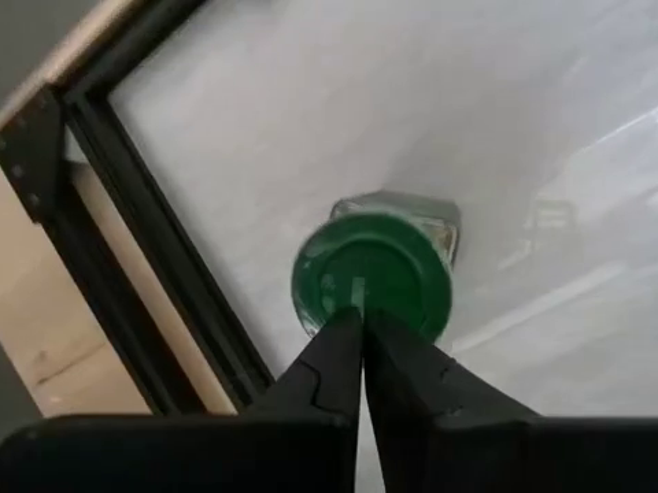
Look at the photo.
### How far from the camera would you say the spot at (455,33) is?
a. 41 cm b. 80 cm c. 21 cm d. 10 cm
c. 21 cm

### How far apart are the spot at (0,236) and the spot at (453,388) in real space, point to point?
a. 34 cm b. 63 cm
a. 34 cm

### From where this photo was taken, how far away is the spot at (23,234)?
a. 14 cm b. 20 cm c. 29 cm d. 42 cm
c. 29 cm

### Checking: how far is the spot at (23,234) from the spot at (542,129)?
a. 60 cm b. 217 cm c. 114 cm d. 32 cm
d. 32 cm

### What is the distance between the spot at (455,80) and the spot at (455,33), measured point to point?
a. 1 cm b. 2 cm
b. 2 cm

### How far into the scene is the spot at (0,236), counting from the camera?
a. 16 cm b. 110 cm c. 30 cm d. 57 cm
c. 30 cm

